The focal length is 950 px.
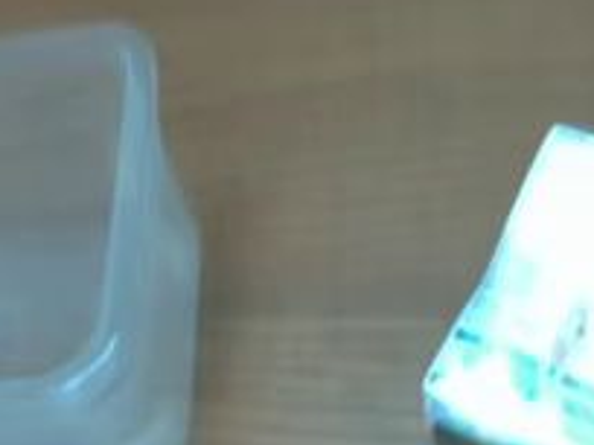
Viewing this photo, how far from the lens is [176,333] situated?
0.34 meters

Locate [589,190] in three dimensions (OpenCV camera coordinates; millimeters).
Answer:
(97, -10, 317)

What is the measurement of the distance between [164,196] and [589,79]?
0.597 ft

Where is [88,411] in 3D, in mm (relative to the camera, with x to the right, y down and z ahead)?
(-58, 53, 261)

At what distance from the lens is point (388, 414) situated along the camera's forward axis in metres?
0.33

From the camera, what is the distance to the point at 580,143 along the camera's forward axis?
32.7 centimetres

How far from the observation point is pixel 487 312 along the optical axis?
30.1 cm

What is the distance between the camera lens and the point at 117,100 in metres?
0.33

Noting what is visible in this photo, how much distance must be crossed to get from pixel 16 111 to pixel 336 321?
0.14m

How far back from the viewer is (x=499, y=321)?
29.8 centimetres

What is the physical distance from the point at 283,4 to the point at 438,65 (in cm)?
8.4

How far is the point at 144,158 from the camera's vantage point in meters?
0.28

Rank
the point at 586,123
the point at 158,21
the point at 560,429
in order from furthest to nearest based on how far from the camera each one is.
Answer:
1. the point at 158,21
2. the point at 586,123
3. the point at 560,429

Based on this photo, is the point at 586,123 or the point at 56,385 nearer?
the point at 56,385

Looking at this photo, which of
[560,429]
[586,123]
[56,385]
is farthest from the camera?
[586,123]

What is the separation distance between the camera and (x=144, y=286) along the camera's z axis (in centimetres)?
28.2

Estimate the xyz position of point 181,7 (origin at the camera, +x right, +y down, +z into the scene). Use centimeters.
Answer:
(-5.6, -10.4, 46.1)

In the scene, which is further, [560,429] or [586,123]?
[586,123]

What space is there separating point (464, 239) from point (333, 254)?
50 mm

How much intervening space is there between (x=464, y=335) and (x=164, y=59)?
216 mm

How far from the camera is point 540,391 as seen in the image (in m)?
0.28

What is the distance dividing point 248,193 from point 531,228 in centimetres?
12.6
